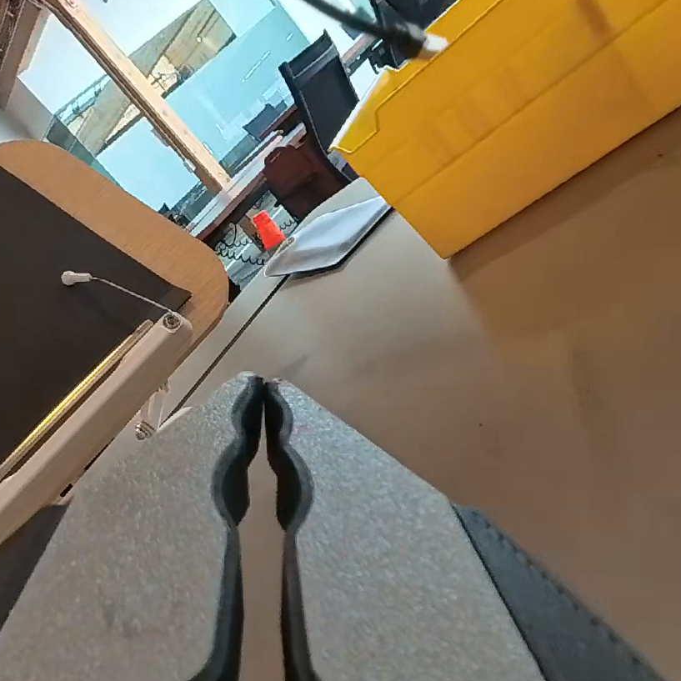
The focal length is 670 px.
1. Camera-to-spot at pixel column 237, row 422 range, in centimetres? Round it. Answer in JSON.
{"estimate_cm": 11}
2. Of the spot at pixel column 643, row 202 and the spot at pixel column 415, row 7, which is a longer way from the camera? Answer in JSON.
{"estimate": "spot at pixel column 415, row 7"}
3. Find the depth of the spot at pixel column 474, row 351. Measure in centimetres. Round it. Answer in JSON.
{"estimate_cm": 33}
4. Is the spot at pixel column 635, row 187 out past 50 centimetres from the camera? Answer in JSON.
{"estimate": false}
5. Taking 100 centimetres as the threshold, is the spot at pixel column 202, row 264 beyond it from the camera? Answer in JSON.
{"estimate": false}
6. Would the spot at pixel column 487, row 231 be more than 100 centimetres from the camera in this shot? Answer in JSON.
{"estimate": false}
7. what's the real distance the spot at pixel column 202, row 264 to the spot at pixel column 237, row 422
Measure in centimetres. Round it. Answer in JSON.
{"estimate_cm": 41}
